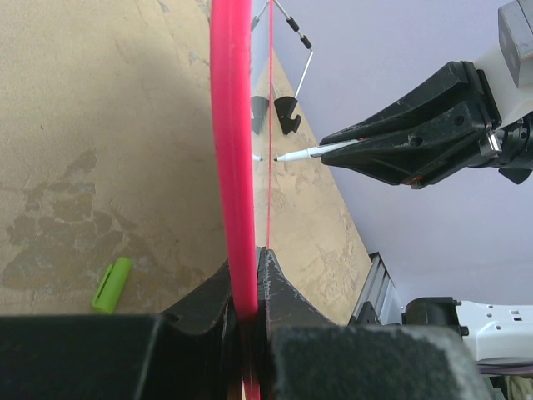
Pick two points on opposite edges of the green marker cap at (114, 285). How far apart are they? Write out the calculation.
Physical size: about 1.5 cm
Edges: (102, 280), (122, 289)
Size in the image = sqrt((122 - 102)^2 + (289 - 280)^2) = 22 px
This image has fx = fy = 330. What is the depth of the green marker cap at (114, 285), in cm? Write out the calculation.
Distance = focal length * physical size / size in the image = 330 * 1.5 / 22 = 22.5 cm
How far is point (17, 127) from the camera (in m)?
0.218
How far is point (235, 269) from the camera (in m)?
0.078
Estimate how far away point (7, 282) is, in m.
0.184
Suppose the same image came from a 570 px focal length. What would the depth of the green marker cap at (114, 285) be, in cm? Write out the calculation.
Distance = focal length * physical size / size in the image = 570 * 1.5 / 22 = 38.9 cm
